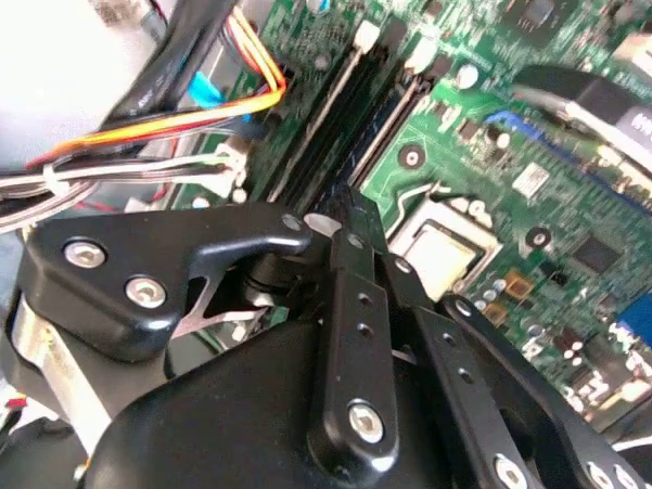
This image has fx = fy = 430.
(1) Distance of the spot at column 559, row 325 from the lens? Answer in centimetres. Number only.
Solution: 23.0
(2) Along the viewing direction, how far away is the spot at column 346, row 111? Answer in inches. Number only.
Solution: 6.7
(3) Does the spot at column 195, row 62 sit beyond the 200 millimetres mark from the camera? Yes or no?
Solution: no
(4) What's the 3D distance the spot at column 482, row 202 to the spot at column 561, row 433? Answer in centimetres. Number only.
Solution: 12.5
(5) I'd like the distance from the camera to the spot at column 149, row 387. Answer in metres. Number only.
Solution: 0.070
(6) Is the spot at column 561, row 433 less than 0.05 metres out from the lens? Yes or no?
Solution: no
